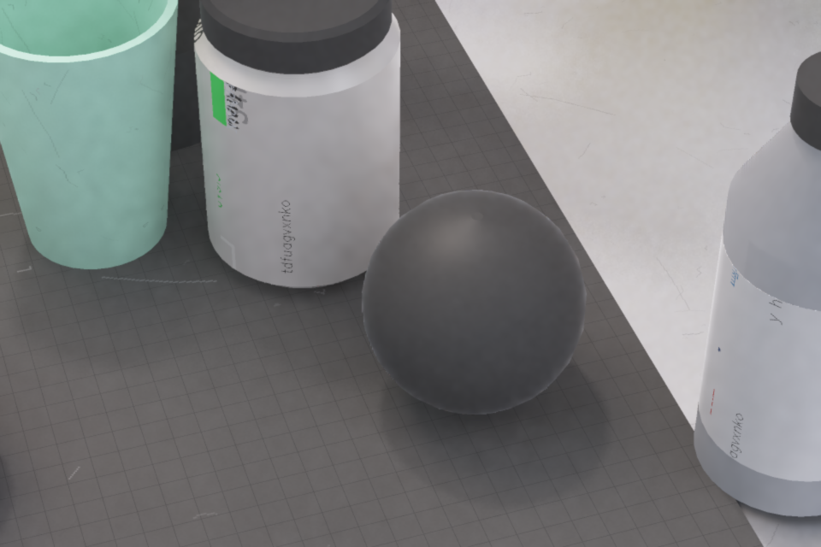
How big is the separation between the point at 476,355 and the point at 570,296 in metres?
0.03

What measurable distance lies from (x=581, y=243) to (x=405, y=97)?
9.7cm

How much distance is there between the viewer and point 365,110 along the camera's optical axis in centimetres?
62.7

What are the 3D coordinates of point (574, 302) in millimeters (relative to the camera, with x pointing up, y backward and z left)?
(-9, -601, -47)

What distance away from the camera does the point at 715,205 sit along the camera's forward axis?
2.323ft

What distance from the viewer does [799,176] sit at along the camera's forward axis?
0.54 meters

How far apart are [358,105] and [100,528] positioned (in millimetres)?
146

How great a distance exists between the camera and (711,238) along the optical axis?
0.70 m

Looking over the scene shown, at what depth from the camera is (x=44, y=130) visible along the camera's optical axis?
633 millimetres

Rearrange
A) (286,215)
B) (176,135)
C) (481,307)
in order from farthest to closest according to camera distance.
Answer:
(176,135) → (286,215) → (481,307)

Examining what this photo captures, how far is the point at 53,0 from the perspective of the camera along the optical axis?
0.67 metres

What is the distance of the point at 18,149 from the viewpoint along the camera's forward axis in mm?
647

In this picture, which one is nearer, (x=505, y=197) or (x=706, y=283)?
(x=505, y=197)

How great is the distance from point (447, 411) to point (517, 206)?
0.07 m

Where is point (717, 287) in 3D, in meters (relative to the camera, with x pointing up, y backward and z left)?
(-0.004, -0.577, -0.085)

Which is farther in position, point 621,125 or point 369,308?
point 621,125

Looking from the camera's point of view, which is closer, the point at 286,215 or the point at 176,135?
the point at 286,215

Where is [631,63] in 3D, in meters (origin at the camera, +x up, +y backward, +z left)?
(0.078, -0.769, -0.082)

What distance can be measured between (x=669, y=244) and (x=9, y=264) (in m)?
0.22

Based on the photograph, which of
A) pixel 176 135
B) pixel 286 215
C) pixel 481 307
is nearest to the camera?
pixel 481 307

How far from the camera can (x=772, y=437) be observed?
0.58m

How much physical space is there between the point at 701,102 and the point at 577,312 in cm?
17.4

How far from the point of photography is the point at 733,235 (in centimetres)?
55.7
